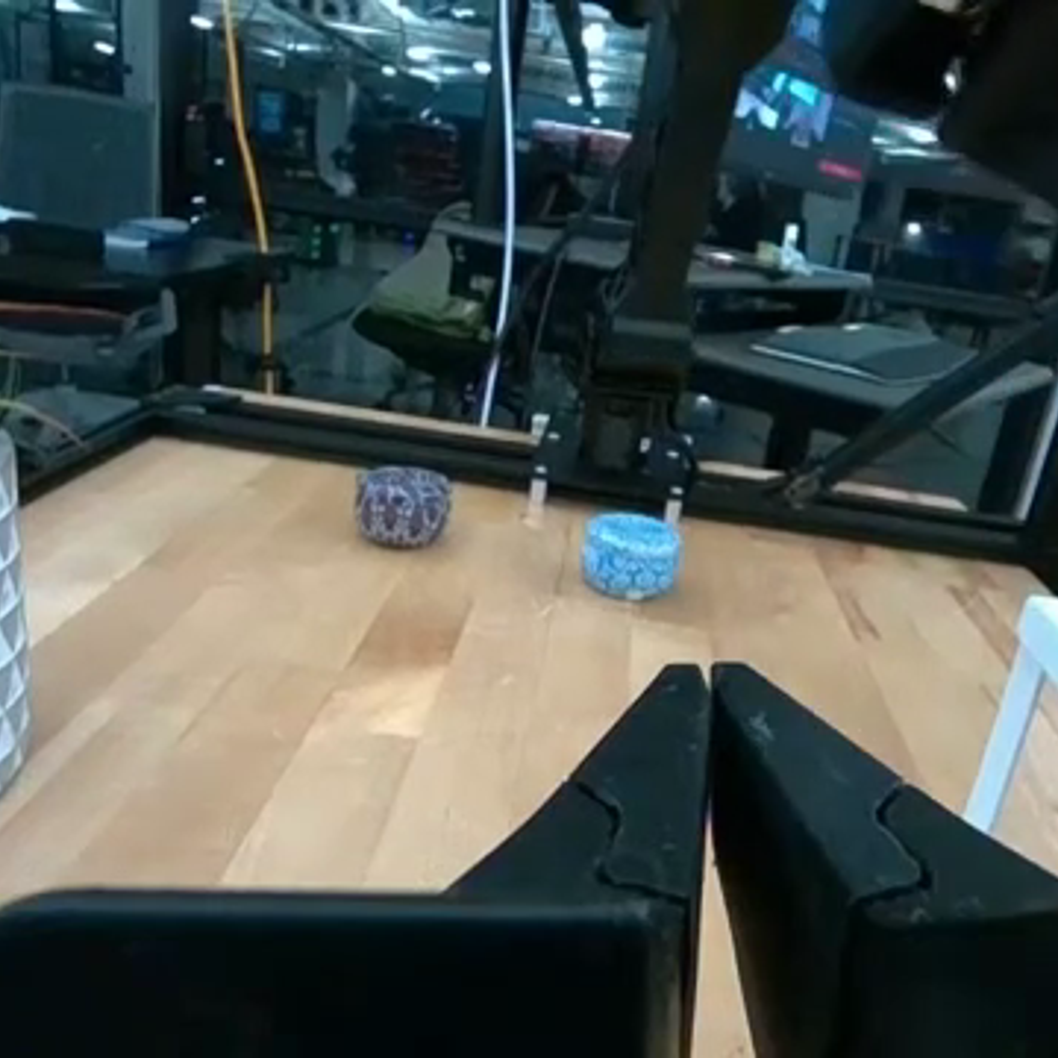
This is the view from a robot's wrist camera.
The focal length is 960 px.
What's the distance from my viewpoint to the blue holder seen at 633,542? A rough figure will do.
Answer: It's about 23 in away.
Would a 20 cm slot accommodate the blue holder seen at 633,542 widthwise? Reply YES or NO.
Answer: YES
